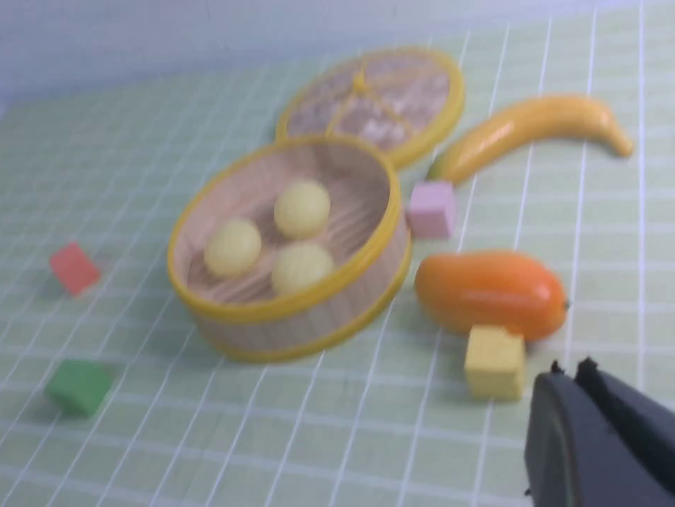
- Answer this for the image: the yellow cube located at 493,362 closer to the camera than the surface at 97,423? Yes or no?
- yes
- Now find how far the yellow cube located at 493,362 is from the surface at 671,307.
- approx 13.2 centimeters
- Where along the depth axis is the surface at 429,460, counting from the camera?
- Somewhere near 42.3 centimeters.
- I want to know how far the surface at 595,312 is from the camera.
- It's 45.9 centimeters away.
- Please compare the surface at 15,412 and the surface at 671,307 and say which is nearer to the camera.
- The surface at 671,307 sits closer.
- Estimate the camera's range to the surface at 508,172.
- The camera is 57.6 centimeters from the surface at 508,172.
